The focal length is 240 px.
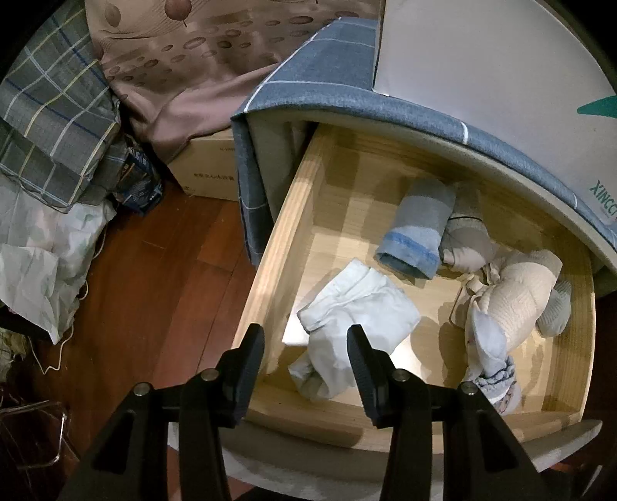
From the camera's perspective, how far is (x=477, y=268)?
0.658 ft

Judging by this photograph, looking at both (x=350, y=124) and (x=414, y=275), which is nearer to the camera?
(x=350, y=124)

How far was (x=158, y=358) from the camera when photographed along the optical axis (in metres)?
0.511

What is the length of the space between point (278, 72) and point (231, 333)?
0.532 m

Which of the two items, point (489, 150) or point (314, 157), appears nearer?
point (489, 150)

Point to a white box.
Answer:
(482, 58)

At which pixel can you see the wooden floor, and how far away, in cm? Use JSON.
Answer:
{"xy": [154, 270], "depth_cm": 59.5}

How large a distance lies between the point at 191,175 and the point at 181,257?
0.754ft

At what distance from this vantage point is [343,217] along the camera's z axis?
25.6 centimetres

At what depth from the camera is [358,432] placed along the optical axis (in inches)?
4.69

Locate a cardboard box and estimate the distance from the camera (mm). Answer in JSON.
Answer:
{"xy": [208, 170], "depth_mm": 532}

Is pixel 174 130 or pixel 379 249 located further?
pixel 174 130

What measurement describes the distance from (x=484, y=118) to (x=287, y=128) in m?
0.150

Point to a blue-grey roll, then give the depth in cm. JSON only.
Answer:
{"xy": [417, 227], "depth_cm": 19.7}

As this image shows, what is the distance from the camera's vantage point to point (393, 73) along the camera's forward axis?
10.3cm

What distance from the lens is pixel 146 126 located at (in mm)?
489

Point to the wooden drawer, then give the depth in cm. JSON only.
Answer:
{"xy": [270, 247], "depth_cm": 16.3}

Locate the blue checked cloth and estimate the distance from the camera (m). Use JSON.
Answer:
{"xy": [339, 69], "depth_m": 0.134}

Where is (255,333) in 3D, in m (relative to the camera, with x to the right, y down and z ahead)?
(-0.023, 0.031, 0.104)

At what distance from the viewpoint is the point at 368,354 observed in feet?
0.291

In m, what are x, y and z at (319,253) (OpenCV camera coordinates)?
(0.014, -0.012, 0.243)

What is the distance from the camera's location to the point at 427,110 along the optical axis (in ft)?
0.356

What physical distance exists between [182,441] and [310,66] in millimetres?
225
